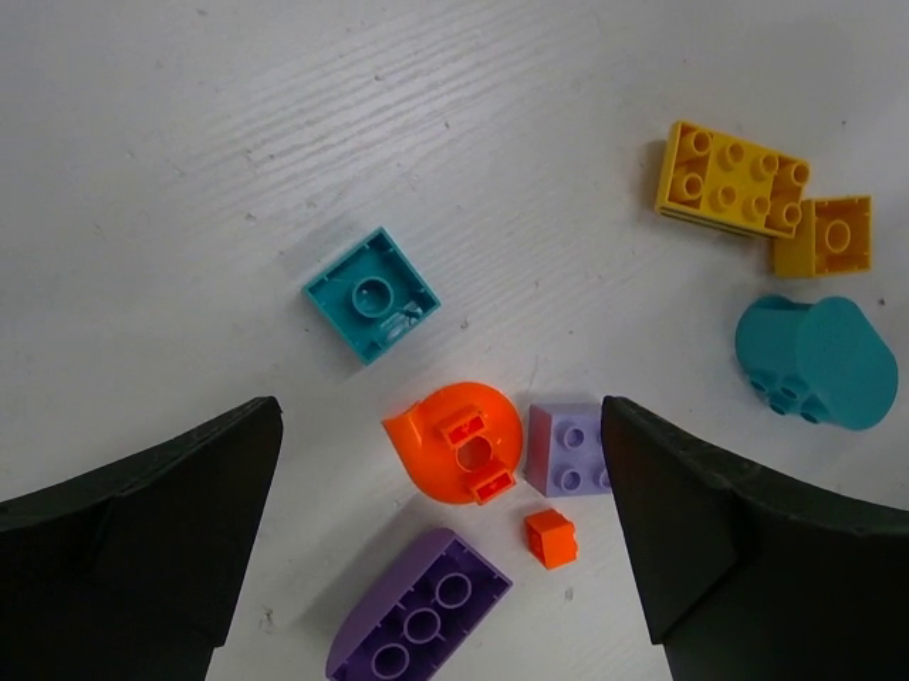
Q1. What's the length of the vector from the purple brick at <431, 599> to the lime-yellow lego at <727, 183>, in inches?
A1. 7

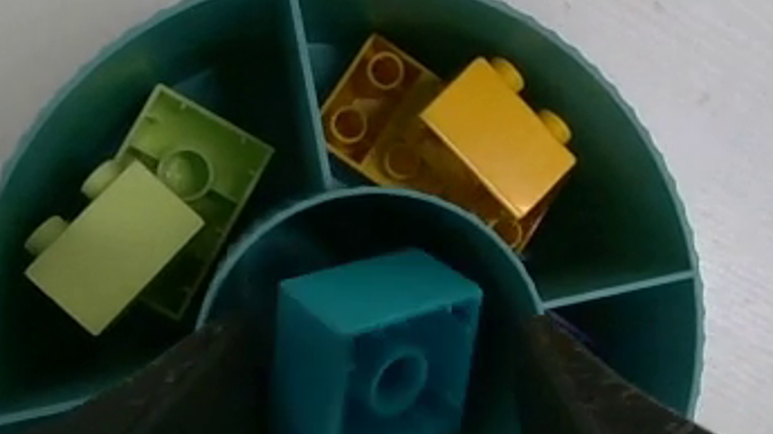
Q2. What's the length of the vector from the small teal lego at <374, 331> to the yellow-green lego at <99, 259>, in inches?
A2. 3

